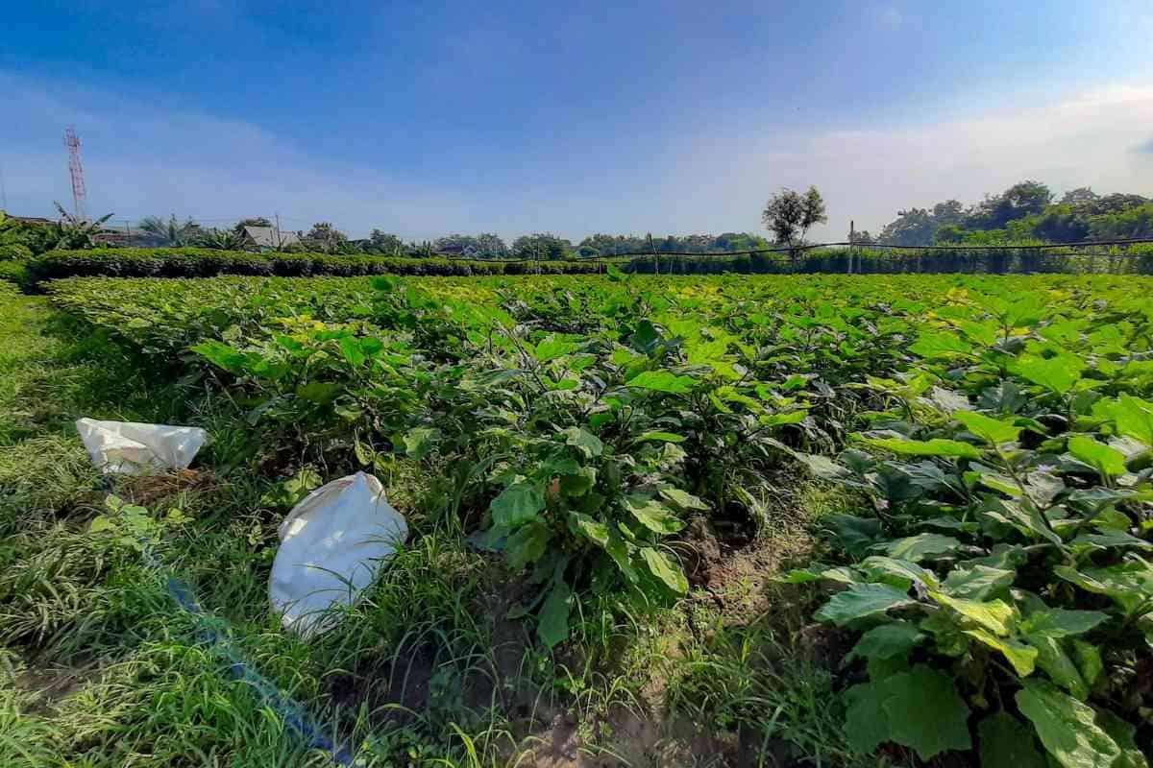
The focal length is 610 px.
depth reading for the white plastic bag @ (332, 550)	203 centimetres
